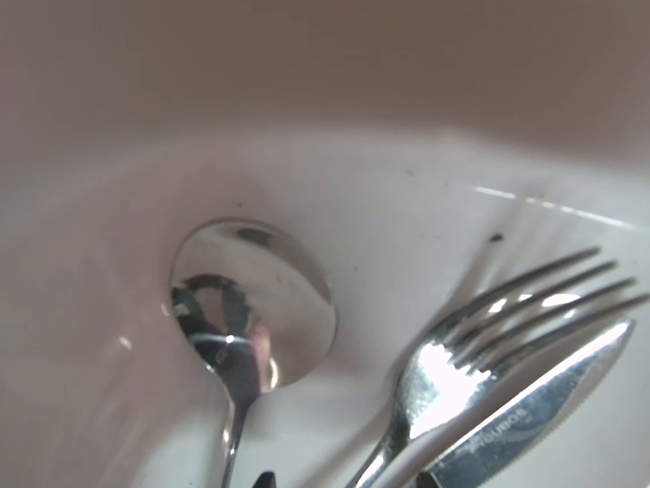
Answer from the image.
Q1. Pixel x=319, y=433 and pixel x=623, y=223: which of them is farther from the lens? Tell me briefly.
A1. Looks like pixel x=319, y=433.

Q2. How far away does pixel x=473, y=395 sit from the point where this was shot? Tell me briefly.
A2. 3.6 inches.

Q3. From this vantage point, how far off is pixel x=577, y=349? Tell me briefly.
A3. Roughly 3.4 inches from the viewpoint.

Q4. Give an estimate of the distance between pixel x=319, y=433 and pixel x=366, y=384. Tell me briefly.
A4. 0.7 inches

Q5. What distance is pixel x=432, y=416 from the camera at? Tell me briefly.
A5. Approximately 3.7 inches.

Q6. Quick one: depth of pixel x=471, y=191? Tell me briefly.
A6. 3.1 inches from the camera.

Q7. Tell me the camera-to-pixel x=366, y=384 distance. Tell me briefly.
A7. Estimated at 3.7 inches.

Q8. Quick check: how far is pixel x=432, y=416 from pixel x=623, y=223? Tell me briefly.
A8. Roughly 2.3 inches in a straight line.

